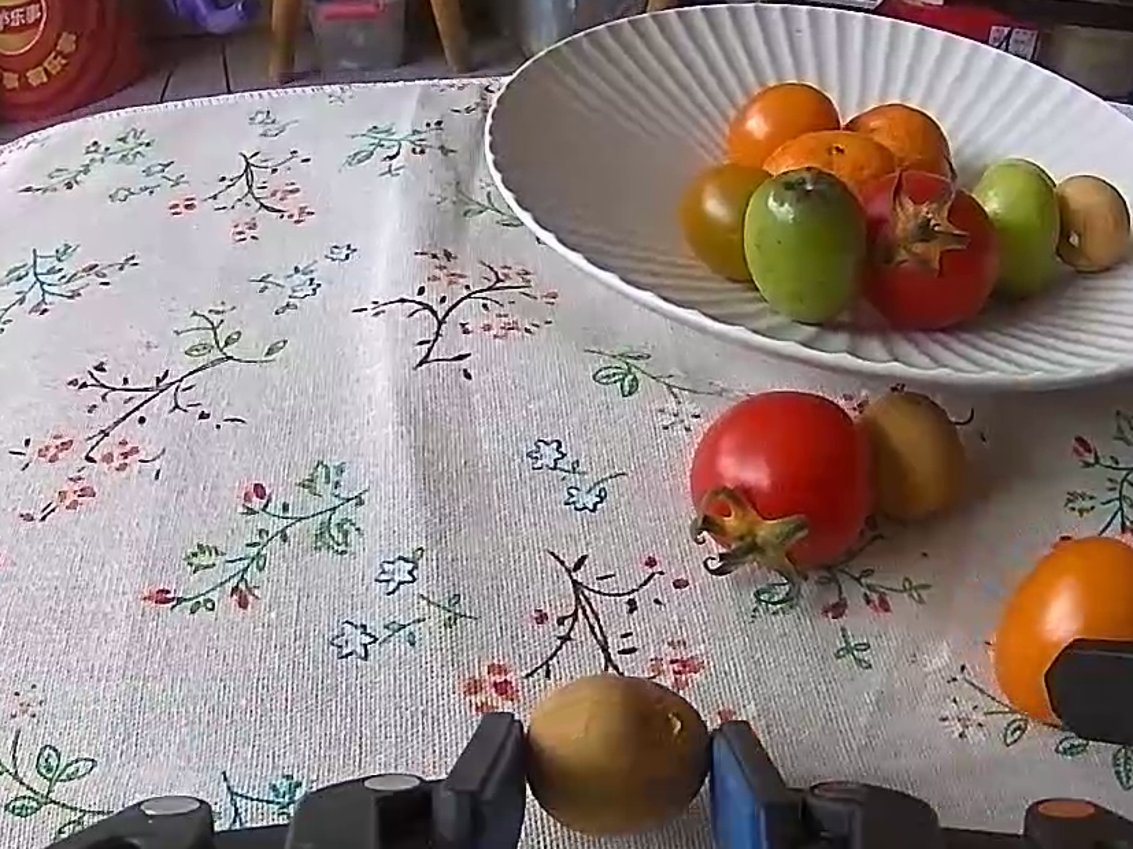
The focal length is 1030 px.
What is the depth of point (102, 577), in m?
0.201
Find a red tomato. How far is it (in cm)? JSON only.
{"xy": [778, 479], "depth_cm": 19.4}
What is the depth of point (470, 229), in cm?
29.5
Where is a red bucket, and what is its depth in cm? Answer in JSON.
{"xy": [43, 10], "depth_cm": 99.2}
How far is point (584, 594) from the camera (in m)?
0.205
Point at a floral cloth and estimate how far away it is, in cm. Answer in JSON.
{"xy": [165, 421], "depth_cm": 23.6}
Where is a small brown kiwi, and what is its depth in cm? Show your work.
Position in the image: (615, 756)
Endpoints: (614, 672), (624, 834)
Size in the image = √((624 − 614)² + (834 − 672)²) = 162 px
Real size ≈ 2.4 cm
Distance from the camera = focal length × real size / size in the image = 1030 × 2.4 / 162 = 15.3 cm
